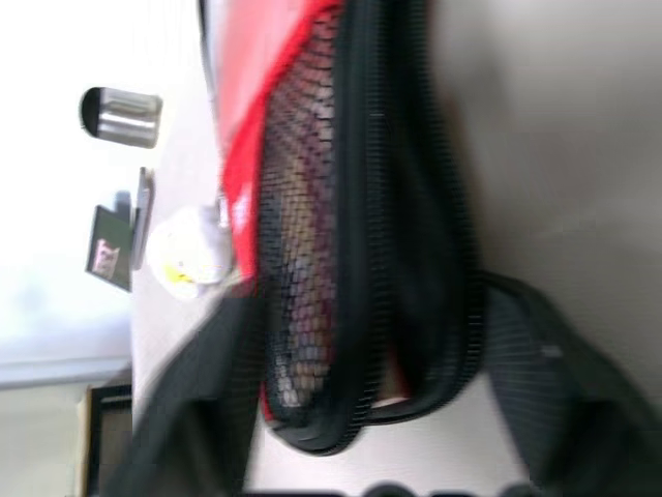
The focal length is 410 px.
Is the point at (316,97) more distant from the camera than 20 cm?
No.
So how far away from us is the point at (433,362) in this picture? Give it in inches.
Roughly 3.8 in.
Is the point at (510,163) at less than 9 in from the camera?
Yes.
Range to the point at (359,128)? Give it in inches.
About 3.8 in from the camera.
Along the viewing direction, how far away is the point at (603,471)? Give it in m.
It's roughly 0.065 m from the lens.
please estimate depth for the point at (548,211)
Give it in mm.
Looks like 88 mm.
